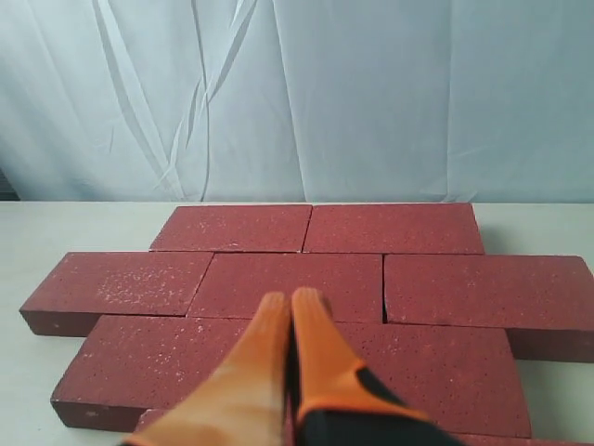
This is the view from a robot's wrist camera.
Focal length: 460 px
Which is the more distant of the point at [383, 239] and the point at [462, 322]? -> point at [383, 239]
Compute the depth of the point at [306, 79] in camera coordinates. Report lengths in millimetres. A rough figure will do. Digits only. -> 720
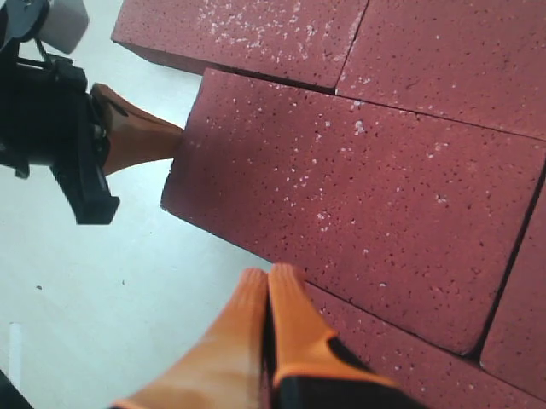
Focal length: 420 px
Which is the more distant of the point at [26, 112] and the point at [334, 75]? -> point at [334, 75]
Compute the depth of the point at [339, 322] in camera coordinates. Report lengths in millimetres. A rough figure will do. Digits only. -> 246
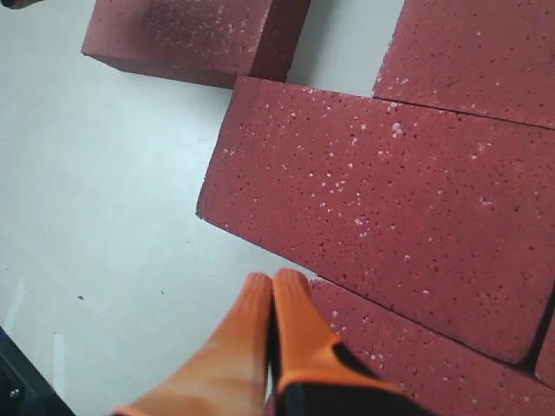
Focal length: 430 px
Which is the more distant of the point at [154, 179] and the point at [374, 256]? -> point at [154, 179]
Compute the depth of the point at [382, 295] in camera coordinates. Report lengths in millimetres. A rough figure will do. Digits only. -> 247
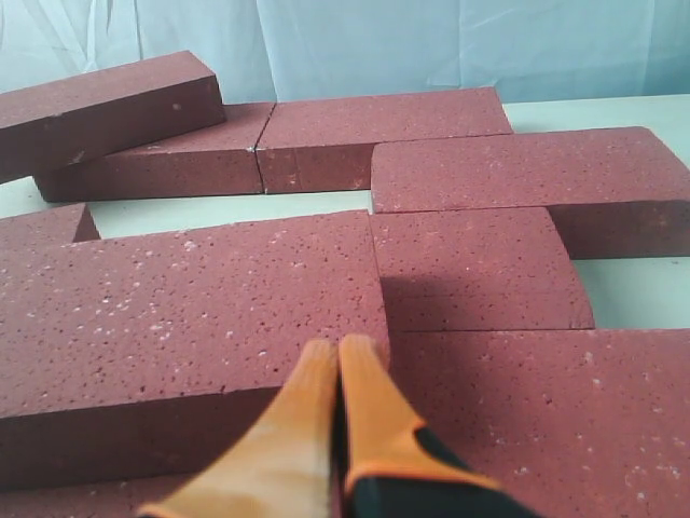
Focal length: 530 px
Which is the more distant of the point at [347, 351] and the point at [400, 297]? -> point at [400, 297]
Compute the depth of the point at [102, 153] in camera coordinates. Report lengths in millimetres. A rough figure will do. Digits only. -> 505
